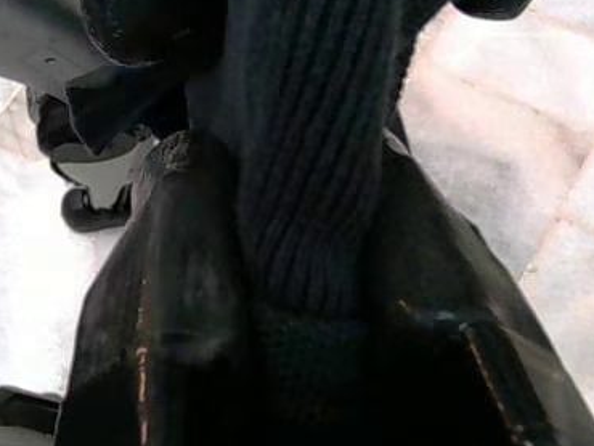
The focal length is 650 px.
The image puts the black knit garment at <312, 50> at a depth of 5.9 cm.
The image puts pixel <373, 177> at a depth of 6.4 cm.
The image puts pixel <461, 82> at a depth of 87.4 cm.
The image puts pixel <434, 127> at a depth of 85.7 cm.
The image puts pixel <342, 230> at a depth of 6.4 cm.
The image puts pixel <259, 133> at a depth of 6.2 cm.
